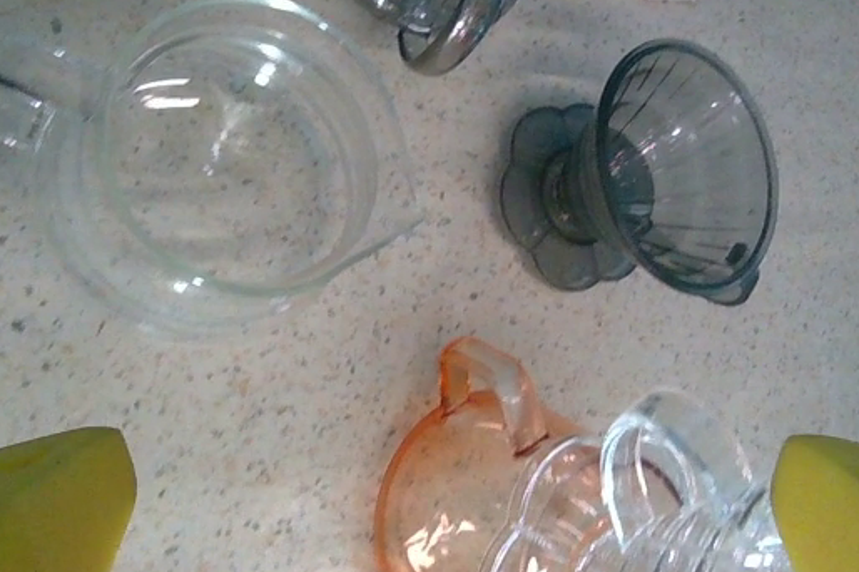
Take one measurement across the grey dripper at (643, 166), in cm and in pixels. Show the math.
Physical span ≈ 12.0 cm
Edge pixels: (509, 154), (778, 179)
Apparent span = √((778 - 509)² + (179 - 154)²) = 270 px
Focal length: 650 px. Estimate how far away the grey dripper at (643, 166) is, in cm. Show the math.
Depth = focal length · physical span / apparent span = 650 · 12.0 / 270 = 28.9 cm
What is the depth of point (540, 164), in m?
0.314
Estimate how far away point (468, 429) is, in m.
0.286
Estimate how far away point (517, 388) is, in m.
0.216
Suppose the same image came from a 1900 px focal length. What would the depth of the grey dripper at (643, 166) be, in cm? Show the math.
Depth = focal length · physical span / apparent span = 1900 · 12.0 / 270 = 84.4 cm
